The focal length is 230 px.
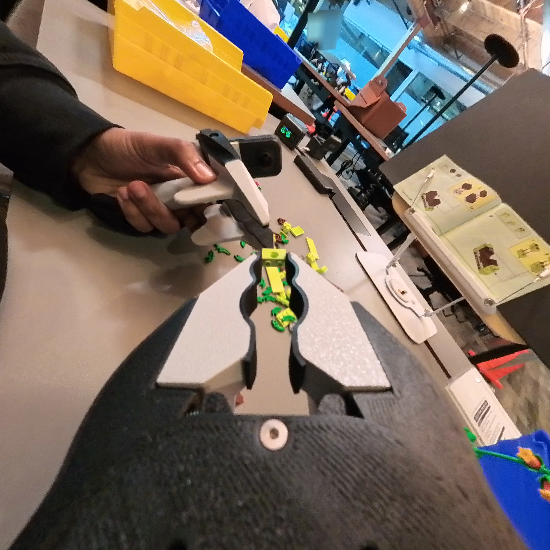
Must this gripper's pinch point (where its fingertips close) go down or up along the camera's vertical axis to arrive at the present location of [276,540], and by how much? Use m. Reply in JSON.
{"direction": "down", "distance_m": 0.057}

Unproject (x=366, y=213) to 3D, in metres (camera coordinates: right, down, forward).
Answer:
(1.329, -0.896, 3.350)

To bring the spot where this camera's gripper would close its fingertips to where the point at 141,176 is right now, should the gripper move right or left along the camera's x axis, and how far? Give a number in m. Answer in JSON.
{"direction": "left", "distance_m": 0.120}

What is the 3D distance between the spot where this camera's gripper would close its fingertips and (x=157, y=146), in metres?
0.130

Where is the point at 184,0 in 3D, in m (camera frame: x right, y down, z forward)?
(-0.278, -0.839, 0.705)

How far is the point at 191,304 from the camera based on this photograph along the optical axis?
0.302 feet

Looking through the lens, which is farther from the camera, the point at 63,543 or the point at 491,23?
the point at 491,23

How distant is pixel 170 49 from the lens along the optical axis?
0.376 m

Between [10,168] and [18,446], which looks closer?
[18,446]

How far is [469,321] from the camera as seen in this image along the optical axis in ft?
10.699

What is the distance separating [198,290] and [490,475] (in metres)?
0.381

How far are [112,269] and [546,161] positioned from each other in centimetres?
61.5

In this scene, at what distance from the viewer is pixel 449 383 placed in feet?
1.402

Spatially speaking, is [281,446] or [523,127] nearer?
[281,446]

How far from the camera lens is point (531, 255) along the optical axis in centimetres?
34.4

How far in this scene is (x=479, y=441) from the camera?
375 mm

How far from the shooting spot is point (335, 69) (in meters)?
2.368

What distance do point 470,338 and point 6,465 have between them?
3.806 m

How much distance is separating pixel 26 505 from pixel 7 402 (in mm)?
52

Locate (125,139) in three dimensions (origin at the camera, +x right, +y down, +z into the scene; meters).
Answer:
(-0.119, -0.108, 0.184)

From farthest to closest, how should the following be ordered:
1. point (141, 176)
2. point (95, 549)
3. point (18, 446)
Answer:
point (141, 176), point (18, 446), point (95, 549)

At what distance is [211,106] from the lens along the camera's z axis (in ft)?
1.554

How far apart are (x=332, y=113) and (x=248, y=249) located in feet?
12.079

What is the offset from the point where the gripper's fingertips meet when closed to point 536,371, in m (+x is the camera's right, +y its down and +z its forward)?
(4.306, 1.594, 3.640)

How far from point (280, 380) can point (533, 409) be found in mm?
4128

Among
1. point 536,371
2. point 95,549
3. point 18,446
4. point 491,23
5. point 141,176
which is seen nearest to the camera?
point 95,549

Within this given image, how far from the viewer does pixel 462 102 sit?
4445 mm
